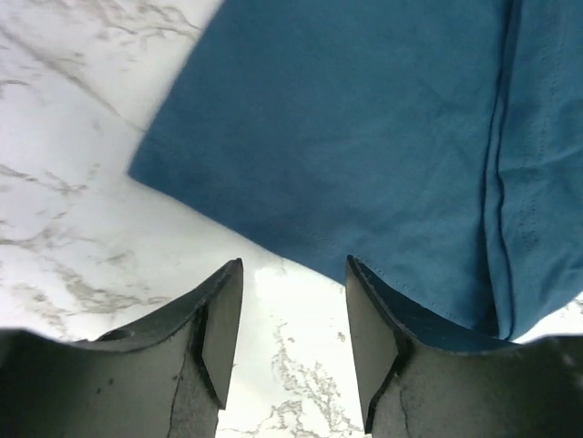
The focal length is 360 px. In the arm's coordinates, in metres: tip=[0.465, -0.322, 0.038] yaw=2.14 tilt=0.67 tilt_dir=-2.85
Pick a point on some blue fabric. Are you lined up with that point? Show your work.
Blue fabric: at (402, 134)
Where the gripper would land, going straight down: (283, 248)
Offset right in the picture ≈ 0.057 m
Offset up in the picture ≈ 0.052 m
Picture right, in the arm's axes = (cos(yaw), sin(yaw)) = (cos(2.14), sin(2.14)) = (-0.539, 0.842)
Picture up, in the arm's axes = (-sin(yaw), cos(yaw)) = (-0.842, -0.539)
Move = offset right × picture right + offset up × picture up = 0.057 × (-0.539, 0.842) + 0.052 × (-0.842, -0.539) = (-0.075, 0.020) m
Target = tip + move = (0.465, -0.322) + (-0.075, 0.020) = (0.390, -0.302) m
Distance to move = √((-0.075)² + 0.020²) = 0.078 m
Lined up (within 0.02 m)? 0.078 ≥ 0.02, so no
